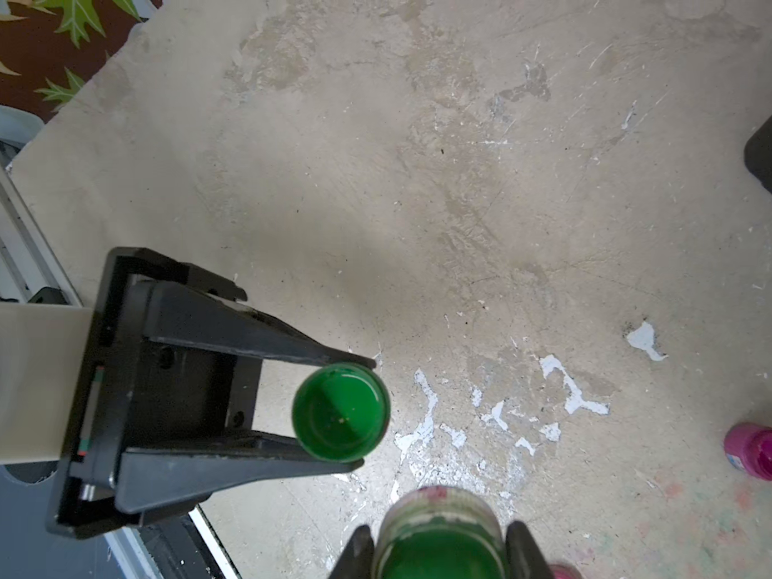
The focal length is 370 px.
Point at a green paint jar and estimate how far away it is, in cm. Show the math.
Position in the image: (343, 397)
Edge pixels: (292, 412), (389, 412)
Apparent size = 389 - 292 = 97 px
Real size ≈ 3.2 cm
Depth = focal length · real size / apparent size = 370 · 3.2 / 97 = 12.2 cm
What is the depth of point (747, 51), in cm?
30.2
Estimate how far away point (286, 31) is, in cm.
37.3
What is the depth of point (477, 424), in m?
0.306
